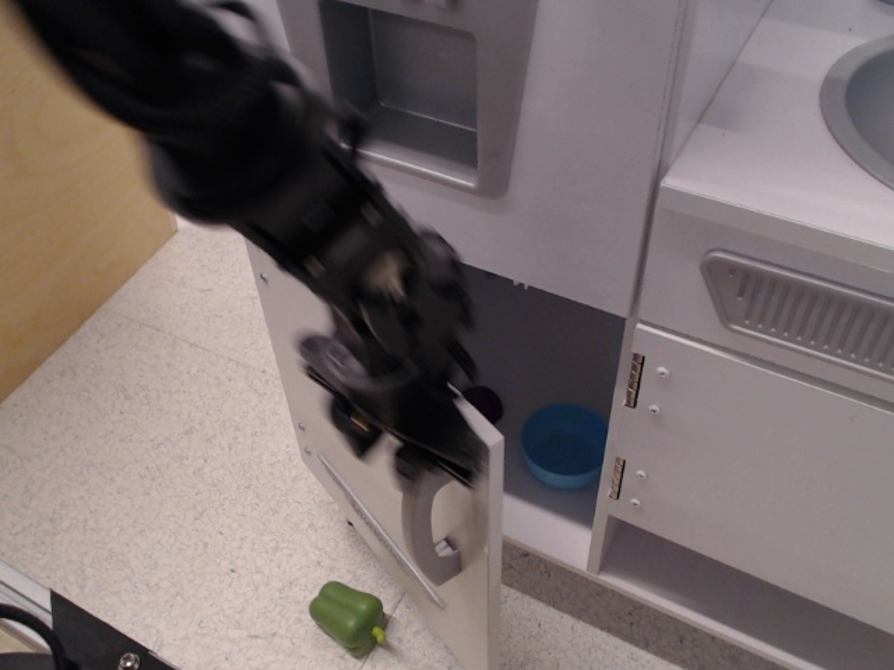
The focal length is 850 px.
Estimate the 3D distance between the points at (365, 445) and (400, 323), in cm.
14.8
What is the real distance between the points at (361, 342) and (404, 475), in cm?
10.5
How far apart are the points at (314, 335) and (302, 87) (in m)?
0.19
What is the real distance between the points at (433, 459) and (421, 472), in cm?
0.8
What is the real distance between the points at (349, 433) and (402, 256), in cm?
15.2
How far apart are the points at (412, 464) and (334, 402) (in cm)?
4.7
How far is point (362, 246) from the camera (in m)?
0.25
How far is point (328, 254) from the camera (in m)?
0.25
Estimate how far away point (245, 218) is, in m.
0.21
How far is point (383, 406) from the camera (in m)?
0.35
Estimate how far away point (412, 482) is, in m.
0.39
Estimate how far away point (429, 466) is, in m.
0.38
